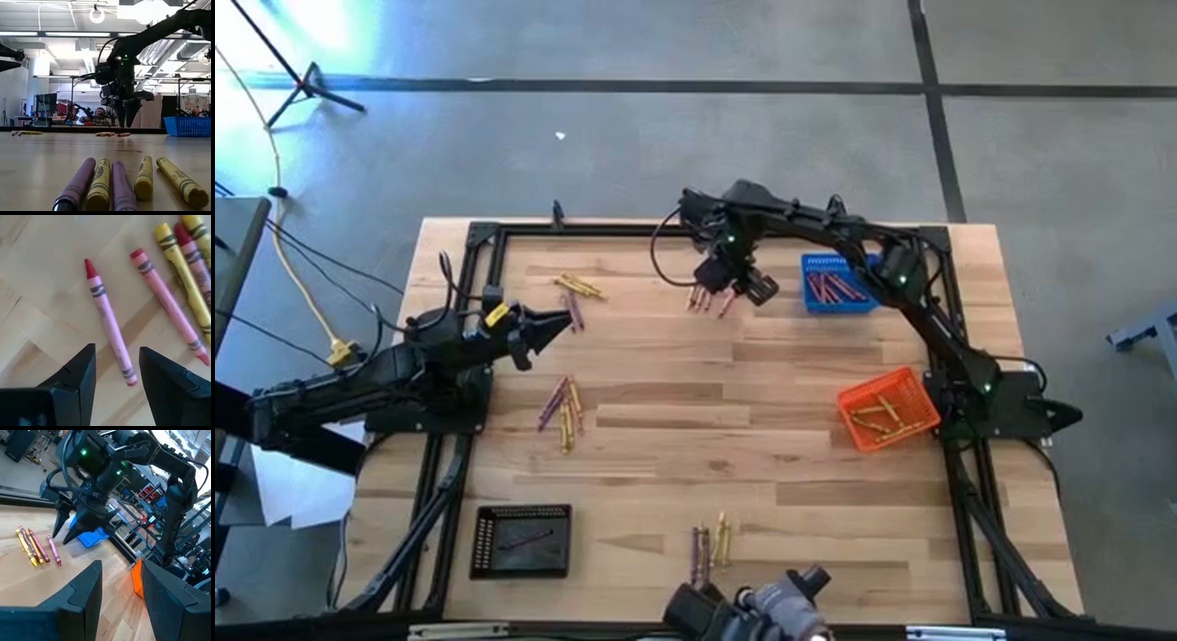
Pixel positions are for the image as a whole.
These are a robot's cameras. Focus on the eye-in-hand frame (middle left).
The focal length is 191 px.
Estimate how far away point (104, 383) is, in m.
0.14
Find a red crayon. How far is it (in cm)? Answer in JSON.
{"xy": [109, 329], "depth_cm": 13.0}
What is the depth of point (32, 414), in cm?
3.6
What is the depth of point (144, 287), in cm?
12.4
